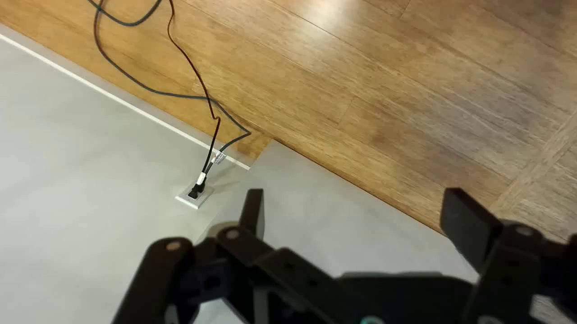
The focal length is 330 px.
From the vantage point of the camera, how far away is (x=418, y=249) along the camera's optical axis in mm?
1015

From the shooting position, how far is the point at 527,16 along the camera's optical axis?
92.4cm

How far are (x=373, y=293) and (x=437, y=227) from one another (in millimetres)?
1241

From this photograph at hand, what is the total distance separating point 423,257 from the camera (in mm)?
994

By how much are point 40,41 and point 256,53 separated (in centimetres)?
82.9

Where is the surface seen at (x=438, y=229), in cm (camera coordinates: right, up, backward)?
(53.9, -23.9, -120.5)

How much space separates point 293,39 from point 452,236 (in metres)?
1.007

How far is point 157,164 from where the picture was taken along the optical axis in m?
0.979

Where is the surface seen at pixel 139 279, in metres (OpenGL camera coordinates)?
(-0.042, -0.032, -0.093)

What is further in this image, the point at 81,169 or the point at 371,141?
the point at 371,141

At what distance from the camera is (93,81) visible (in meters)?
1.196

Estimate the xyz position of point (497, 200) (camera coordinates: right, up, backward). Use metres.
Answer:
(0.701, -0.127, -1.123)

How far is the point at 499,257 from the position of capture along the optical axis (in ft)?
0.308

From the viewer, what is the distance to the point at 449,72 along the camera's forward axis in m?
1.009

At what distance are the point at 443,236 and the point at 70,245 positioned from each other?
112.5cm

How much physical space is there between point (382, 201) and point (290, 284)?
3.858 ft

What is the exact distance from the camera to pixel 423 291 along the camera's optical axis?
9.0cm

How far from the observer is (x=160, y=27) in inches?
44.53

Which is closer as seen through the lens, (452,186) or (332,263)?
(332,263)

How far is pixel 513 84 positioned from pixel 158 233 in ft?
3.526

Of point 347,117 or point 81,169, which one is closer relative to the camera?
point 81,169
